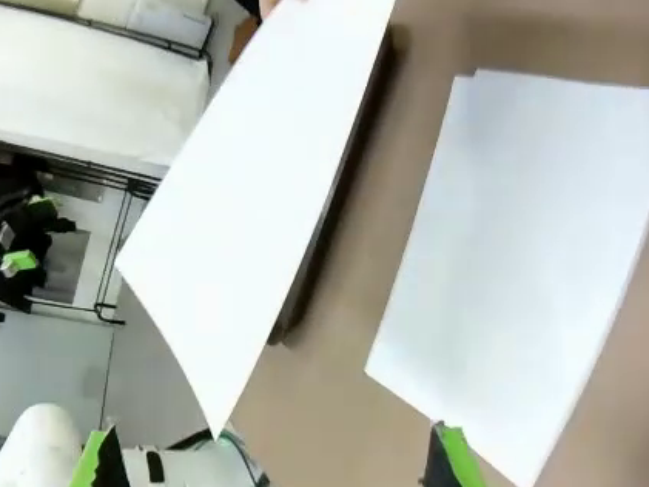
The point at (x=178, y=128) appears at a camera distance of 3.808 meters.
The range offset of the point at (x=56, y=145) beyond the point at (x=586, y=30) is 3.078 meters.
The point at (x=321, y=287) is at a depth of 0.619 meters.
The estimated depth of the point at (x=615, y=171) from the camera is 0.357 meters.
The scene depth at the point at (x=518, y=375) is 0.391 meters.
The point at (x=489, y=83) lies at roughly 0.473 meters from the camera.
